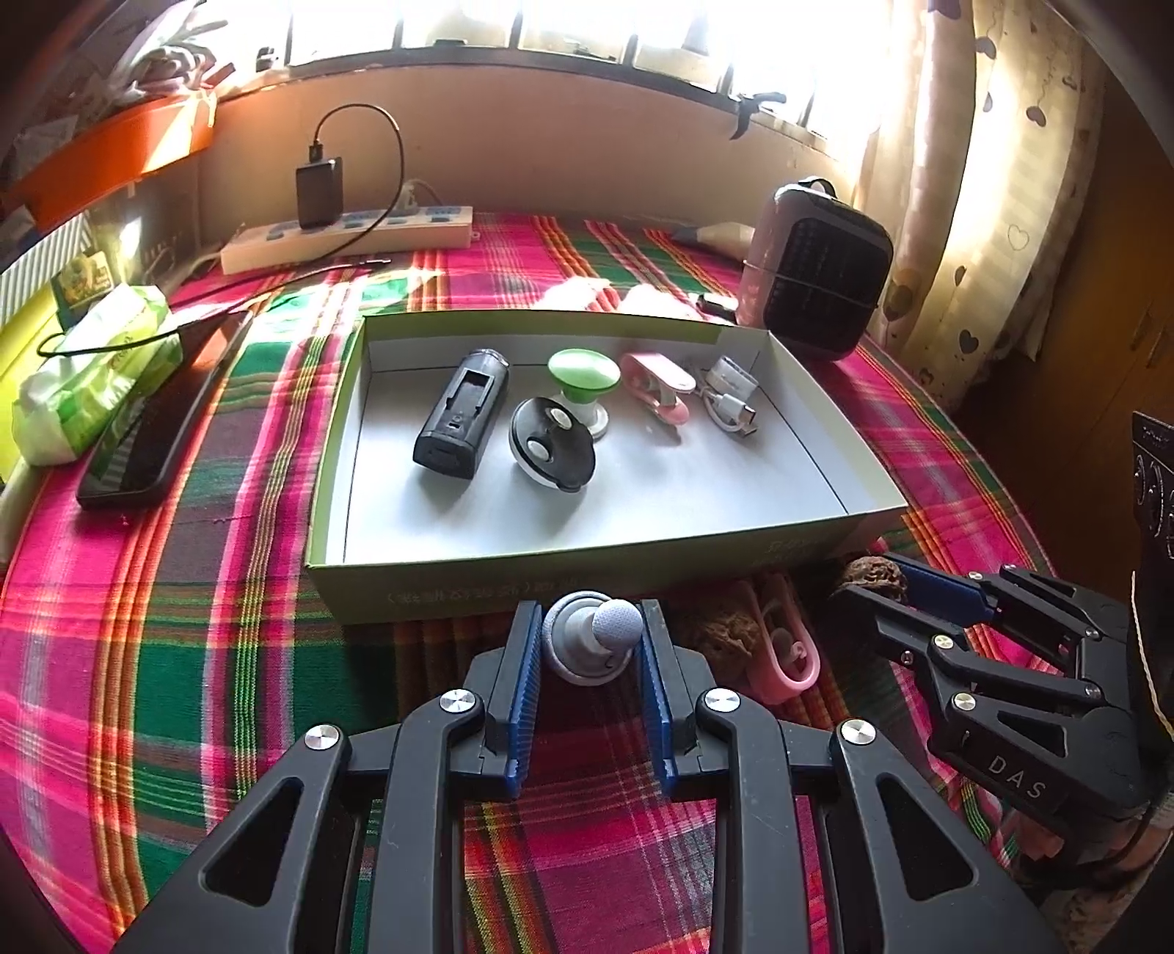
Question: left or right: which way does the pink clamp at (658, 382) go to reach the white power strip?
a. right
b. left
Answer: b

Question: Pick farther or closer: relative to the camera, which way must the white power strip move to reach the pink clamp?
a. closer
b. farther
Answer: a

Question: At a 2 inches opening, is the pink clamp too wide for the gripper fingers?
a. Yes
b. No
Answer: b

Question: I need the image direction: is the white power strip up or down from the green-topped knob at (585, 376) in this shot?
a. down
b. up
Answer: b

